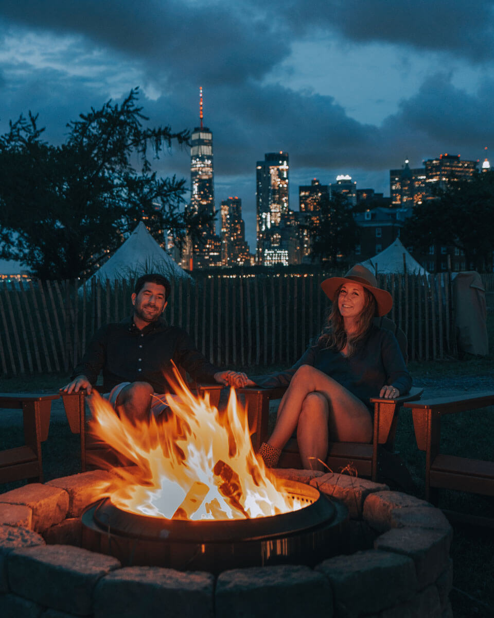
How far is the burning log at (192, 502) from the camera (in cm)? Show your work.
Edges: (203, 483), (180, 519)
Physical size ≈ 16.9 cm
Size in pixels = √((203 - 180)² + (519 - 483)²) = 43 px
Focal length ≈ 600 px
Depth = focal length × physical size / size in pixels = 600 × 16.9 / 43 = 235.8 cm
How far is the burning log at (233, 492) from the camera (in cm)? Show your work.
Edges: (218, 460), (249, 517)
Physical size ≈ 26.1 cm
Size in pixels = √((249 - 218)² + (517 - 460)²) = 65 px
Depth = focal length × physical size / size in pixels = 600 × 26.1 / 65 = 240.9 cm
